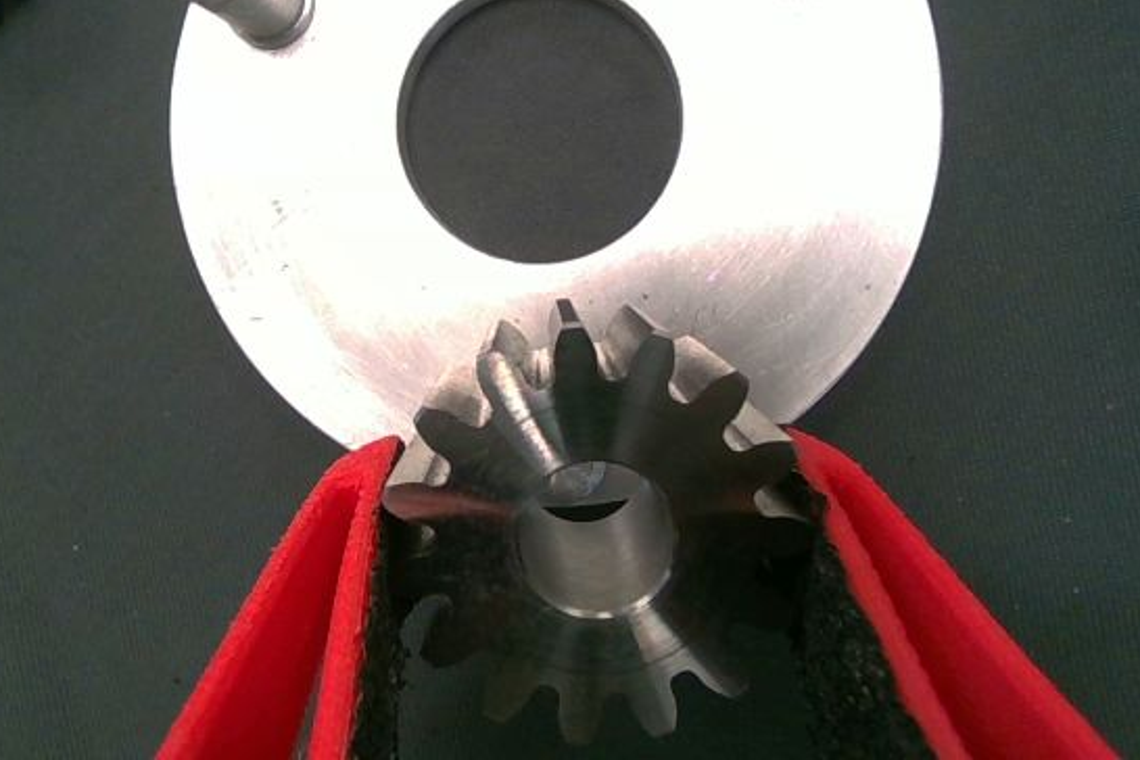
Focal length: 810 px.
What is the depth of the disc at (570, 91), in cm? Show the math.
Actual size: about 13.5 cm
Opposite edges: (170, 114), (937, 70)
Size in the image = sqrt((937 - 170)^2 + (114 - 70)^2) = 768 px
Distance = focal length * actual size / size in the image = 810 * 13.5 / 768 = 14.2 cm
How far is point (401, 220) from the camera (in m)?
0.145
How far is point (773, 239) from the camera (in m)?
0.138
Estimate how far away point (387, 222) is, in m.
0.145
